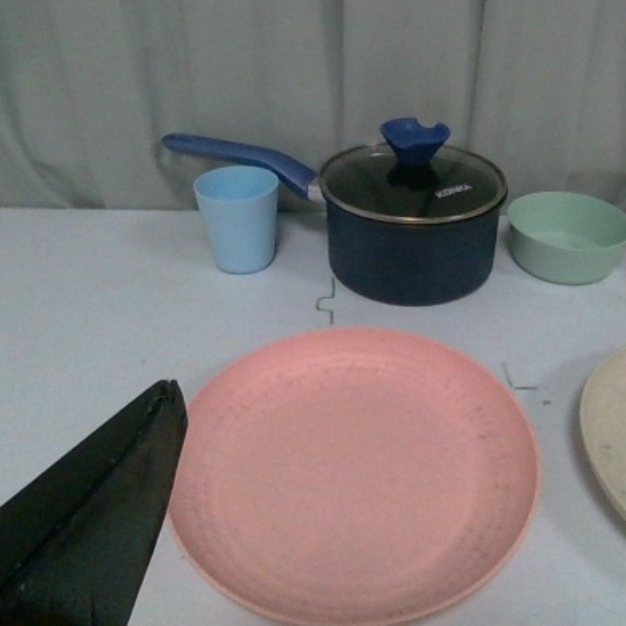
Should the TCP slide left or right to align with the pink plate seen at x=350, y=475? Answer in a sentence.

Relative to the gripper, the pink plate seen at x=350, y=475 is on the left.

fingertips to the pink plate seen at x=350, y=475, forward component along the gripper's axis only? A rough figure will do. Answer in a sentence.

Looking down the gripper's axis, the fingertips are behind the pink plate seen at x=350, y=475 by 0.20 metres.

